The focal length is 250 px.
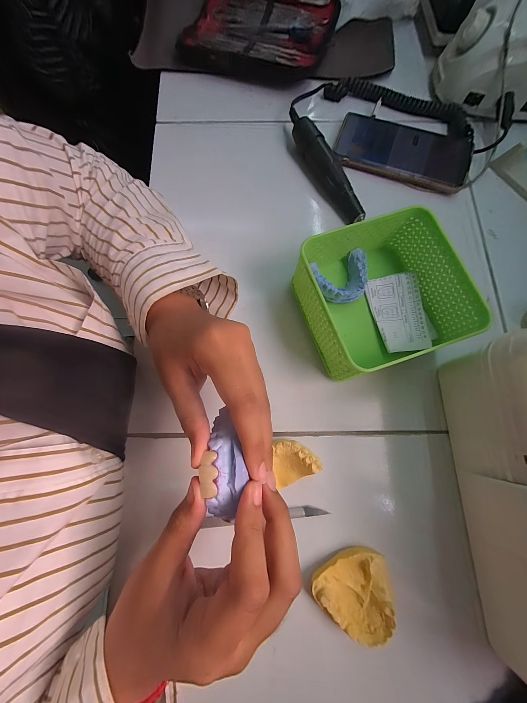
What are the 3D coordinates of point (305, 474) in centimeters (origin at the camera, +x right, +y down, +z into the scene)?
(3.7, 11.6, 23.0)

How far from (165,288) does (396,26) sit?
1.807 feet

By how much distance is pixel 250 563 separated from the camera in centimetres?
10.5

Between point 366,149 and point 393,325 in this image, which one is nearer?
point 393,325

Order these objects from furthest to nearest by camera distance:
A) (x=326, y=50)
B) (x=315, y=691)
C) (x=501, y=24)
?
1. (x=326, y=50)
2. (x=501, y=24)
3. (x=315, y=691)

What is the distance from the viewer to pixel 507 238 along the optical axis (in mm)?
320

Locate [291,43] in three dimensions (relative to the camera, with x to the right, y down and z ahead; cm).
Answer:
(3.7, -42.9, 37.8)

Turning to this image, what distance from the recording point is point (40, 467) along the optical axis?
0.451 ft

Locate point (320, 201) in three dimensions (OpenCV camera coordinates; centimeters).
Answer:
(7.0, -18.7, 33.3)

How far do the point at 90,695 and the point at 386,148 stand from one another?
53.6 cm

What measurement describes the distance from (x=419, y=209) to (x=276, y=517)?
27.9 centimetres

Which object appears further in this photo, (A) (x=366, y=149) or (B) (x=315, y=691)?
(A) (x=366, y=149)

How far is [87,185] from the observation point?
0.758 ft

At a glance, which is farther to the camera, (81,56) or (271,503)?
(81,56)

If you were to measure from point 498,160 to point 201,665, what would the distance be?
534mm

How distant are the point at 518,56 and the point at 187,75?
0.40 meters

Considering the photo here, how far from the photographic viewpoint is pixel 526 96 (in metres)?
0.34

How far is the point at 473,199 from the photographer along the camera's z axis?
0.33 meters

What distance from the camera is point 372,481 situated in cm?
30.2

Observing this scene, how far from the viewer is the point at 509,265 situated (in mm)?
311

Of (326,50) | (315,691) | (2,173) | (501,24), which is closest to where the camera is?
(2,173)

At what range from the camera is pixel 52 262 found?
0.18 metres

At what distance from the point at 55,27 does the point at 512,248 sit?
69.7 centimetres
